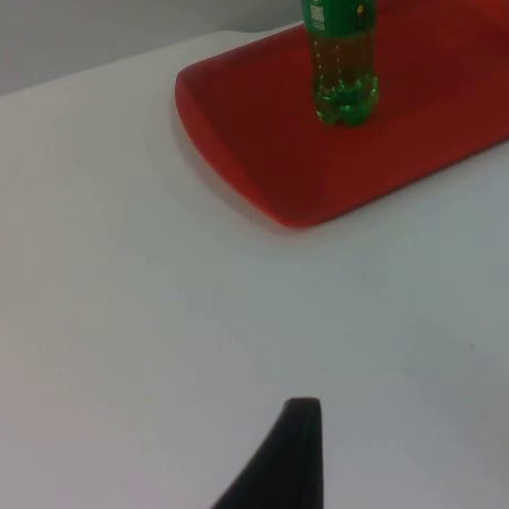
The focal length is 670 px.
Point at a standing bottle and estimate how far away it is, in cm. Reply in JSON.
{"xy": [343, 61], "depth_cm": 56.6}
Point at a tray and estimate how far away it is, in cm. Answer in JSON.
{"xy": [477, 83], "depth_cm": 64.9}
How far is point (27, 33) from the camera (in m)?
0.652
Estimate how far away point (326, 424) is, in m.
0.430
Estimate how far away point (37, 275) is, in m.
0.525
